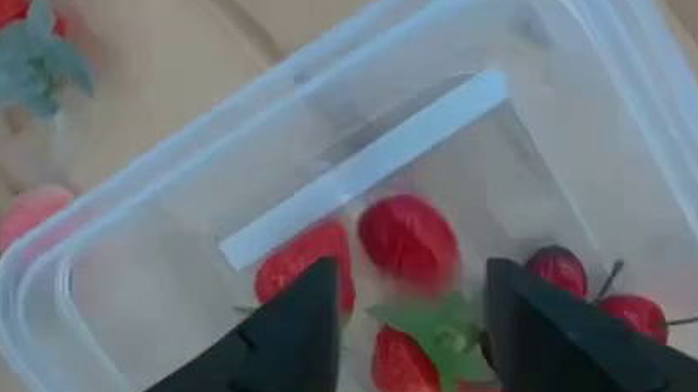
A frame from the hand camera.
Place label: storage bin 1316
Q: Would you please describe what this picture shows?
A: A dark gripper reaches into a clear plastic container holding red fruit, including strawberries and cherry-like fruit with stems, on a light brown surface.
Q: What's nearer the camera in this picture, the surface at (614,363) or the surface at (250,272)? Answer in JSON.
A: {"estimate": "surface at (614,363)"}
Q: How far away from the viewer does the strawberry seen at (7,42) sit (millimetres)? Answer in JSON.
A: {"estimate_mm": 183}
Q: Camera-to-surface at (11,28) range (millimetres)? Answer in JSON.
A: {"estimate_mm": 182}
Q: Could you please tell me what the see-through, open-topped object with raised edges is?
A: It is a clear plastic container.
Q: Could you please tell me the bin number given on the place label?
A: Bin 1316
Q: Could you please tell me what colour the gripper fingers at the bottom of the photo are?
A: Black
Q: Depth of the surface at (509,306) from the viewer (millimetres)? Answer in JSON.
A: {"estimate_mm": 92}
